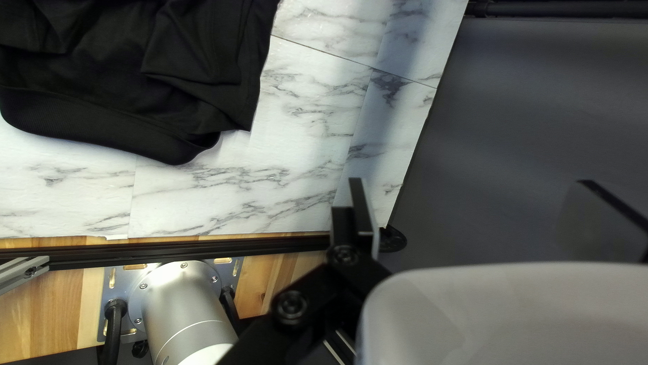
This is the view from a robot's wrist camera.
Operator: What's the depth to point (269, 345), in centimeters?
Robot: ~8.6 cm.
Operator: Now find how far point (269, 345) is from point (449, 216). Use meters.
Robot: ~0.600 m.
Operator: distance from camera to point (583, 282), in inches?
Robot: ~2.9 in.
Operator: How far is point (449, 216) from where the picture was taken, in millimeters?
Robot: ~632 mm.
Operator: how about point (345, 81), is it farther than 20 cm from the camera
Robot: Yep.
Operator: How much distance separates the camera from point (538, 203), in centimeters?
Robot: ~51.3 cm.
